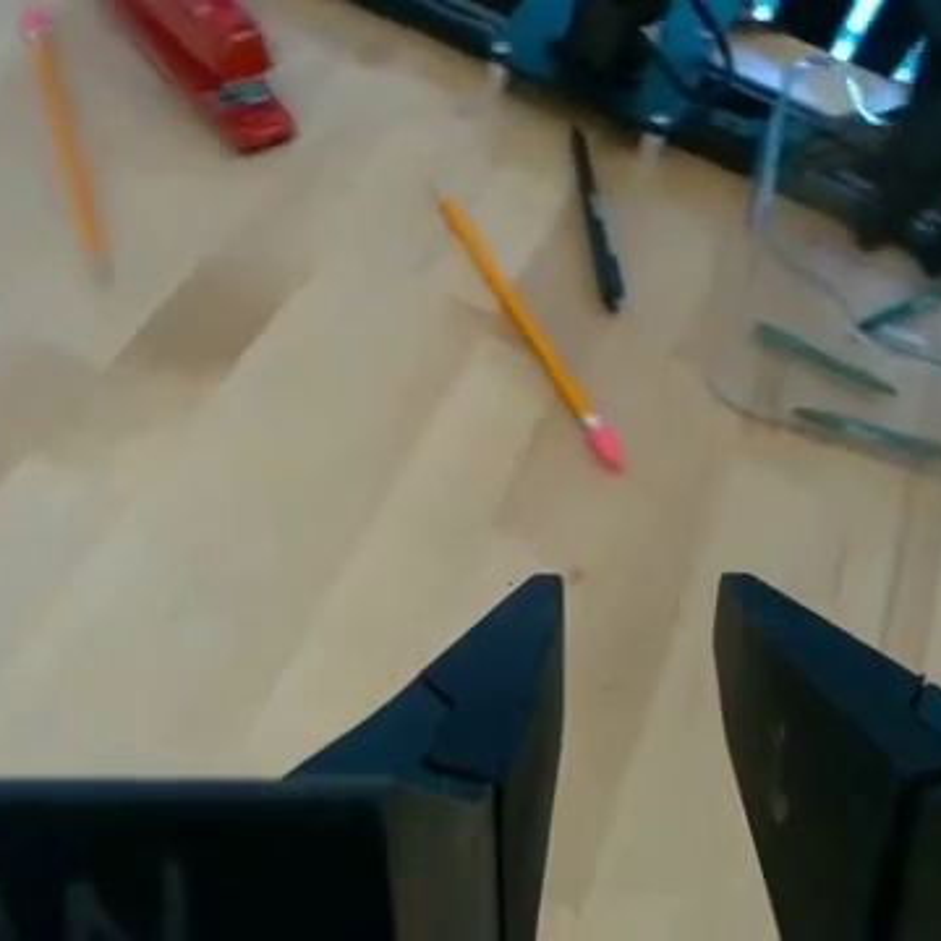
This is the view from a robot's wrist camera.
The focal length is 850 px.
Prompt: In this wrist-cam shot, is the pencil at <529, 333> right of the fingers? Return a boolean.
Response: False

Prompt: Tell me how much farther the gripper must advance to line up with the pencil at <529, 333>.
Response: 34.1 centimeters

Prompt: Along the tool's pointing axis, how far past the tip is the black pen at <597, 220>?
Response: 40.9 centimeters

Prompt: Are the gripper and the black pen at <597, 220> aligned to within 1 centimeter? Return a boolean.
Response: False

